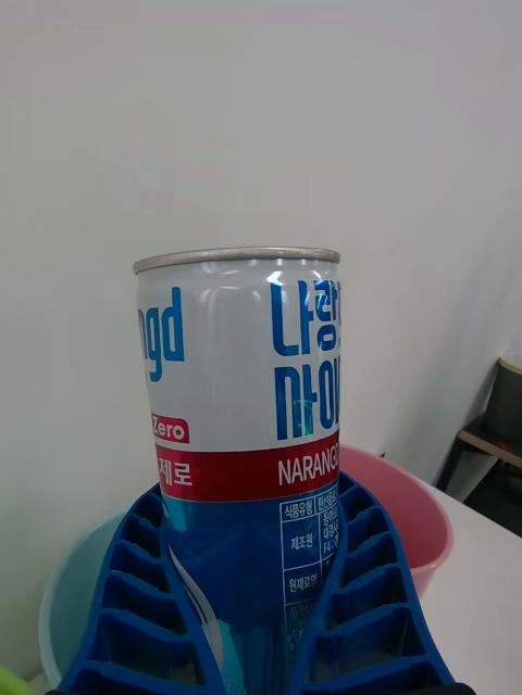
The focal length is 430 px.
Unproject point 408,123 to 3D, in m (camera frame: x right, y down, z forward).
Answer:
(0.178, -0.272, 0.508)

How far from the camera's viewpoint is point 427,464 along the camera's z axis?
122.6 cm

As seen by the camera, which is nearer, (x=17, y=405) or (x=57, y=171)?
(x=57, y=171)

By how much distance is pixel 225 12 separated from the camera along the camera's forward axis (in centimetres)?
29.8

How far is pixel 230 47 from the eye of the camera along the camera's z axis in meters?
0.310

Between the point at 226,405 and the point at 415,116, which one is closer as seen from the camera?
the point at 226,405

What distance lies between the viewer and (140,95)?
0.277 metres

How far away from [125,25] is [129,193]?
9.7cm

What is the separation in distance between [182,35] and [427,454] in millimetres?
1153

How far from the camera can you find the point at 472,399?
1328 mm

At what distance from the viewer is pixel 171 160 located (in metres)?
0.309

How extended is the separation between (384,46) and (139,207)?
0.321 metres

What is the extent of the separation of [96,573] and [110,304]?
0.185 m

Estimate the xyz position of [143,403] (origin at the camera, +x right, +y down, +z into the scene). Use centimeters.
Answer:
(-10.2, 4.7, 37.5)

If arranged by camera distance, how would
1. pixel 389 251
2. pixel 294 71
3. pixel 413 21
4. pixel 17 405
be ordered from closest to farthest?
pixel 17 405 < pixel 294 71 < pixel 413 21 < pixel 389 251

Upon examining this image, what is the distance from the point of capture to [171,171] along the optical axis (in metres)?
0.313

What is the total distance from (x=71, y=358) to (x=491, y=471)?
2853 millimetres

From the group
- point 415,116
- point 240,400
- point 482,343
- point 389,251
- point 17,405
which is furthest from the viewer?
point 482,343

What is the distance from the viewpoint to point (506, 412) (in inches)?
56.28

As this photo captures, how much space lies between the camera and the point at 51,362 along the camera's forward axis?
30.1 centimetres

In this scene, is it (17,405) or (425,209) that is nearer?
(17,405)

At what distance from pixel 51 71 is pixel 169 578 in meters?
0.271

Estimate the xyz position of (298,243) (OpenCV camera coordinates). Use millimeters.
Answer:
(41, -110, 444)
